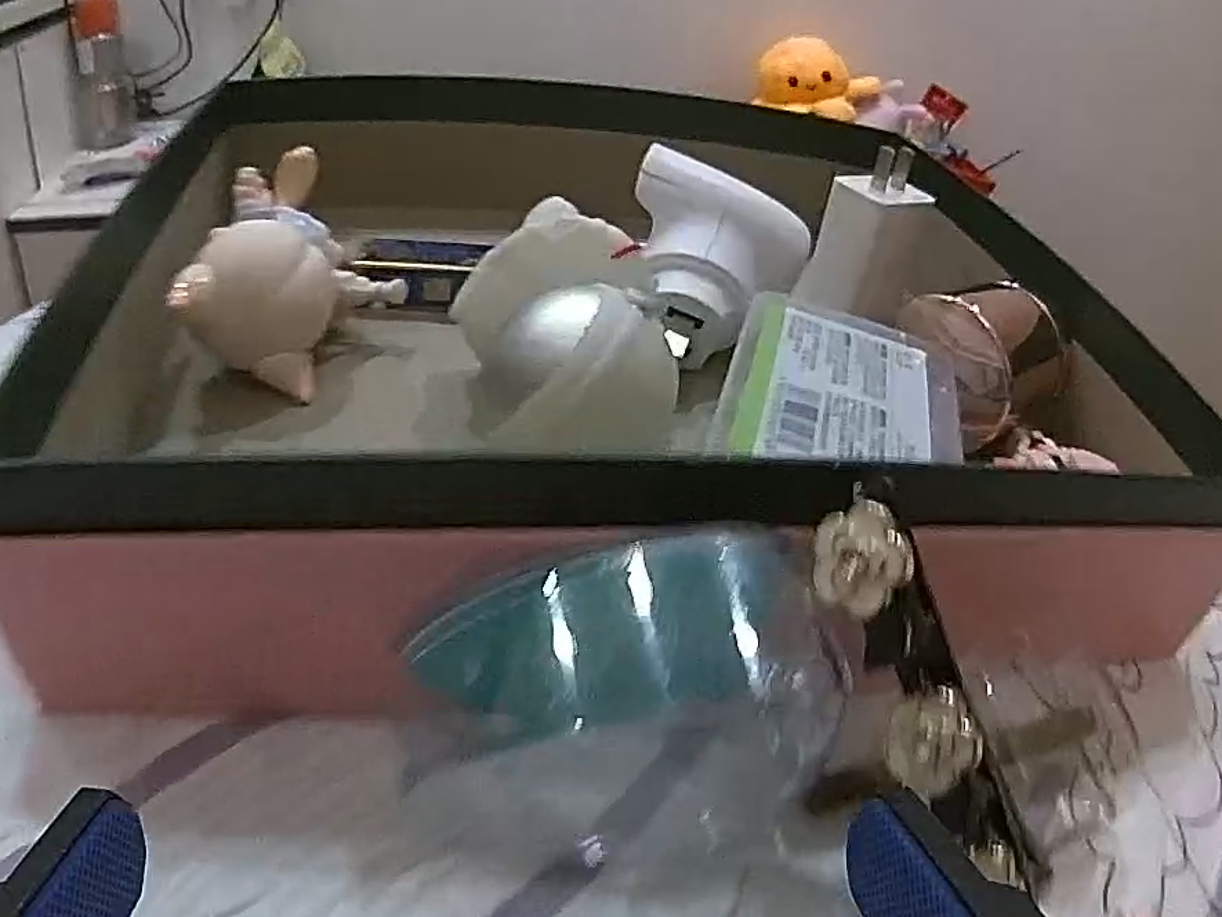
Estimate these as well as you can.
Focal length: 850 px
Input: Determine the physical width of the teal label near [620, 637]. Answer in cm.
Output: 2.6
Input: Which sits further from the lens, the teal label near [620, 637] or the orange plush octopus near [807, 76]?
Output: orange plush octopus
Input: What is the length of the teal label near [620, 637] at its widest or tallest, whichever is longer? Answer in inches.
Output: 2.5
